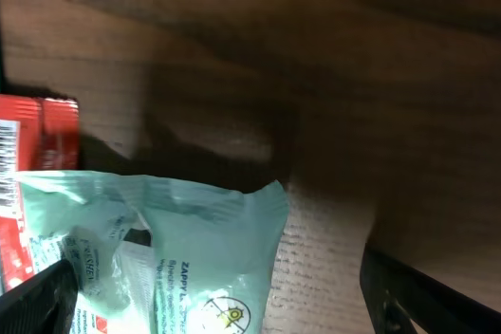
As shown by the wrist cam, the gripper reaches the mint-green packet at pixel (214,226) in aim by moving up.
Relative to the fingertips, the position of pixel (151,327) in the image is lower.
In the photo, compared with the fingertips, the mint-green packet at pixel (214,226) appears higher.
